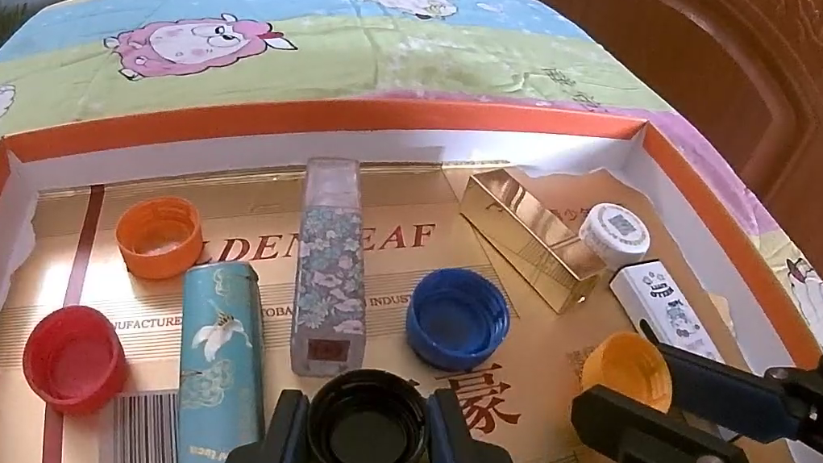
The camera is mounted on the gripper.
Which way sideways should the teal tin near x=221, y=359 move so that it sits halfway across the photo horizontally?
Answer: right
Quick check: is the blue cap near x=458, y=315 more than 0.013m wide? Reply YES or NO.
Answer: YES
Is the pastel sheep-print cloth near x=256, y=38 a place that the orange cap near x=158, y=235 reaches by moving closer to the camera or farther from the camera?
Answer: farther
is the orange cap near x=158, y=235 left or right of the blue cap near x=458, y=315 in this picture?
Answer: left
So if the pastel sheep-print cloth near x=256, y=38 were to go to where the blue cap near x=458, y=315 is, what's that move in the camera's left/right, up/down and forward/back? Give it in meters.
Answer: 0.103m to the right / 0.171m down / 0.149m back
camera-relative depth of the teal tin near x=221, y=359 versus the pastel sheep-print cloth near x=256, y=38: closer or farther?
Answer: closer
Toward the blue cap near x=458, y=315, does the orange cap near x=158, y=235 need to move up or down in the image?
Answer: down
